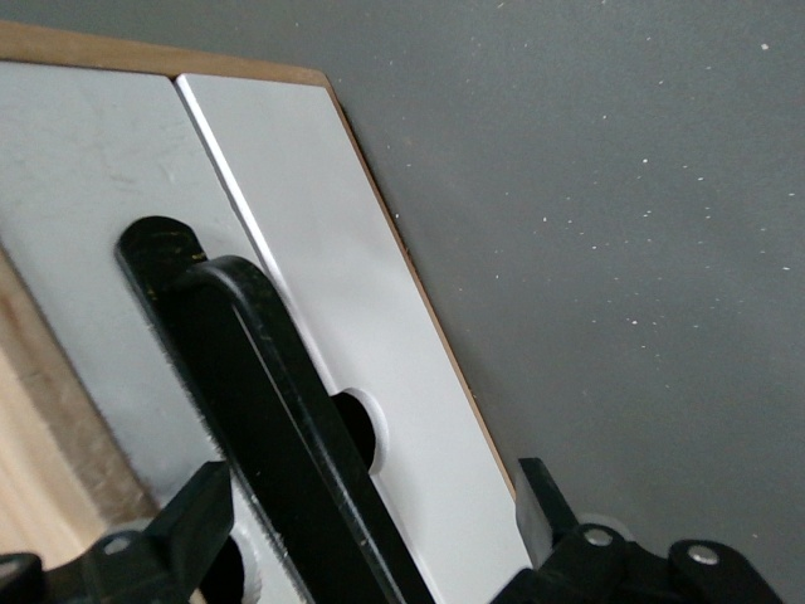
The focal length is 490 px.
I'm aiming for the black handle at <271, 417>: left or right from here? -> Left.
